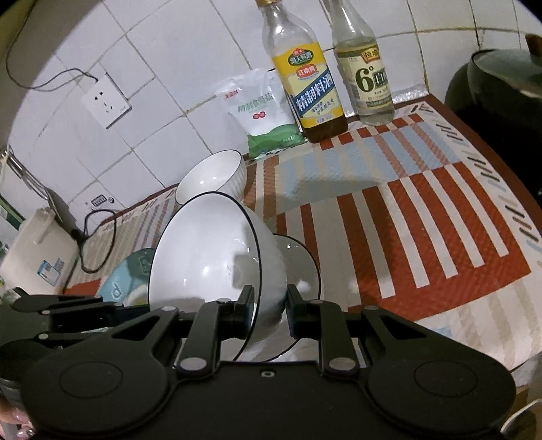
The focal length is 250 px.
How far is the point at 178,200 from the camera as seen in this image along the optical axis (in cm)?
36.8

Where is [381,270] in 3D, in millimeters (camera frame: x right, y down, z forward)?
(110, 34, 223)

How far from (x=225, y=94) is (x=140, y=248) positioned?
327mm

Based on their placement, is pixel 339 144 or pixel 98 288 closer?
pixel 339 144

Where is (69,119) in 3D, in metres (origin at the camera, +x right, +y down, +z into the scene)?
(-0.438, -0.255, 0.386)

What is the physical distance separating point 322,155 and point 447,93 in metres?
0.31

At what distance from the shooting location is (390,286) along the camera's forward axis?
0.691 feet

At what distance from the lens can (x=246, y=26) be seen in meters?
0.30

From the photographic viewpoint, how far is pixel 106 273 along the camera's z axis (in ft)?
1.53

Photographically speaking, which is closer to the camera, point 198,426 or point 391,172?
point 198,426

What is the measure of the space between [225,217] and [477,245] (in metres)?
0.24

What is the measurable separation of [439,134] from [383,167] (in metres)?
0.12

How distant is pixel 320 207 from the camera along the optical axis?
0.31 m

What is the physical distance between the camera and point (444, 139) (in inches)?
11.04

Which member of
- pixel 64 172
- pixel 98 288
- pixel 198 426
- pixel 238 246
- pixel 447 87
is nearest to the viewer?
pixel 198 426

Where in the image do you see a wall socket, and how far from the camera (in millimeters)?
(107,102), 369 millimeters

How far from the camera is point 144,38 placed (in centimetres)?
29.2

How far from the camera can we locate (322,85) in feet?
1.06

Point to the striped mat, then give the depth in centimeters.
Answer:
[423,210], 23.8 centimeters
